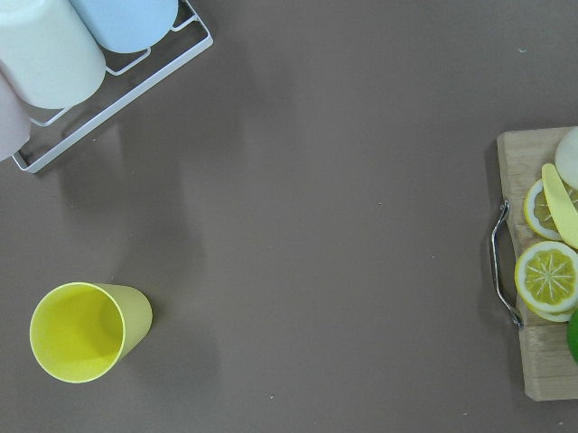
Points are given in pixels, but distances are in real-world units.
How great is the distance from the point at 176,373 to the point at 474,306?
0.929 feet

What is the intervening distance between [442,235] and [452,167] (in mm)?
66

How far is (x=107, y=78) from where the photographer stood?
0.422 metres

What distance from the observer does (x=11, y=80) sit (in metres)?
0.305

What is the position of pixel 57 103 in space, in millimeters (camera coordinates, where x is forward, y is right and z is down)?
(325, -180, -90)

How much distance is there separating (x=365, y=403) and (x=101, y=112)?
1.241ft

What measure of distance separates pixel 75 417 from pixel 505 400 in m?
0.398

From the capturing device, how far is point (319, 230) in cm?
39.8

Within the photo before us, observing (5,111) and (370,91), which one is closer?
(5,111)

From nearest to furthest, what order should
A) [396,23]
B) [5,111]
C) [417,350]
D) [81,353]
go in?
[5,111] → [81,353] → [417,350] → [396,23]

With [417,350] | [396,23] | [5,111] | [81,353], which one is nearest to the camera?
[5,111]

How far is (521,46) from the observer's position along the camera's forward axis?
1.315 feet

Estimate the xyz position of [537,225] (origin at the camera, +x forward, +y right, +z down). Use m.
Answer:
(0.366, 0.217, 0.006)

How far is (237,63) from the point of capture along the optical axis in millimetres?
416

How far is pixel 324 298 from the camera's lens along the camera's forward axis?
0.392m

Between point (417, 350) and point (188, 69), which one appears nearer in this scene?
point (417, 350)

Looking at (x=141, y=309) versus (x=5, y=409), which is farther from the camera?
(x=5, y=409)

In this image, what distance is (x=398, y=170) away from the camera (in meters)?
0.398

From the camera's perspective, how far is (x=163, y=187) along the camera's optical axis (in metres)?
0.410

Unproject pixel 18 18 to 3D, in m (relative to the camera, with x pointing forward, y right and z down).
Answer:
(0.266, -0.173, -0.128)

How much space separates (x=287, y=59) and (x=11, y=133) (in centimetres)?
25.0

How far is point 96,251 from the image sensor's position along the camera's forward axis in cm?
40.9

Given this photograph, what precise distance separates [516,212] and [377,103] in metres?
0.161
